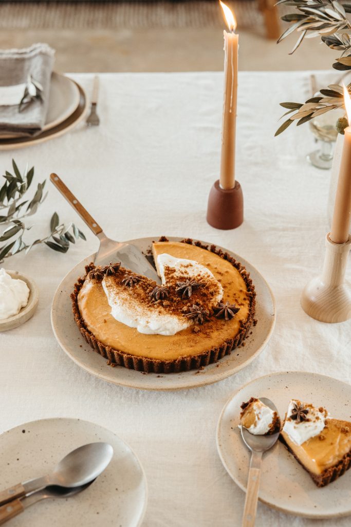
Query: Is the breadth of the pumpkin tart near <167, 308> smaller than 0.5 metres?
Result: Yep
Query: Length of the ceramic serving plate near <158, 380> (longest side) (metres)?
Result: Roughly 0.27 metres
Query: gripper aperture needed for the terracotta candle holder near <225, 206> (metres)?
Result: Roughly 0.05 metres
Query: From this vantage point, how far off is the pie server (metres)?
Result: Roughly 1.22 metres
